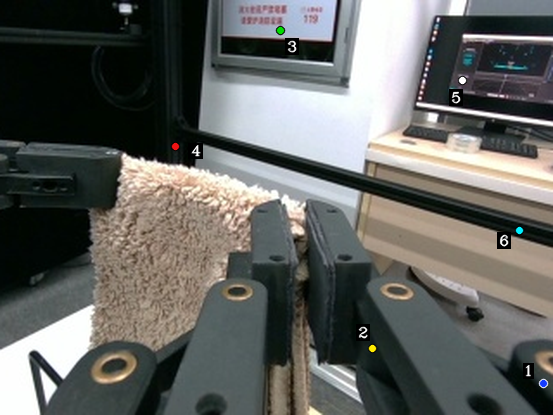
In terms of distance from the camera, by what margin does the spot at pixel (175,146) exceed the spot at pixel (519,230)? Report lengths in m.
Depth difference is 0.62 metres.
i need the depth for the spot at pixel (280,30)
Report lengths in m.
Approximately 1.36 metres.
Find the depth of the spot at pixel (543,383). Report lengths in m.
0.05 metres, roughly.
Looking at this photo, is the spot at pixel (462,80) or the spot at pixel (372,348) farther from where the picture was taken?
That's the spot at pixel (462,80).
